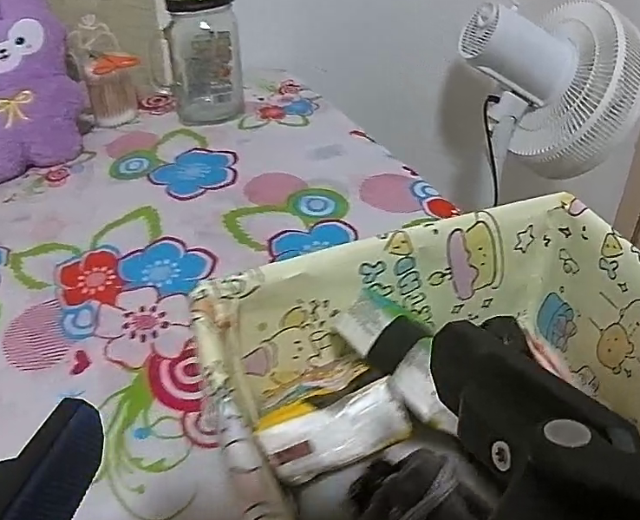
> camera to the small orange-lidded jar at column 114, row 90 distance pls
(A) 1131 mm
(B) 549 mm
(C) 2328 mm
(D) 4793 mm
(B) 549 mm
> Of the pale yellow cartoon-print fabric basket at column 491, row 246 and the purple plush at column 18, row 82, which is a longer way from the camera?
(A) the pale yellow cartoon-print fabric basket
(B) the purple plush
(B) the purple plush
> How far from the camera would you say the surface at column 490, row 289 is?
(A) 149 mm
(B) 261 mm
(B) 261 mm
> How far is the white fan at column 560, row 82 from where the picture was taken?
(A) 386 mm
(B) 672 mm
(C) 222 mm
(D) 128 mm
(B) 672 mm
